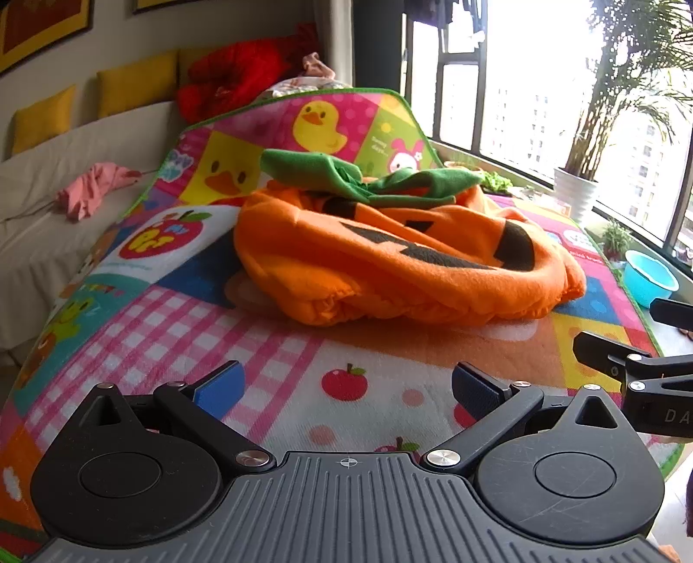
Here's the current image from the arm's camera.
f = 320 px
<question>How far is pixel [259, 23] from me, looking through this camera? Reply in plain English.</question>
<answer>1.044 meters.</answer>
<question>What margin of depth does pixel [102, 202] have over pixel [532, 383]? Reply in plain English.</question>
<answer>Just about 0.546 meters.</answer>
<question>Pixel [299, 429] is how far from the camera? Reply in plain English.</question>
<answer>0.177 meters.</answer>
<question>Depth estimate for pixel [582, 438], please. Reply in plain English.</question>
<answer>Looks like 0.055 meters.</answer>
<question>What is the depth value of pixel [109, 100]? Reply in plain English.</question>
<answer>Looks like 0.929 meters.</answer>
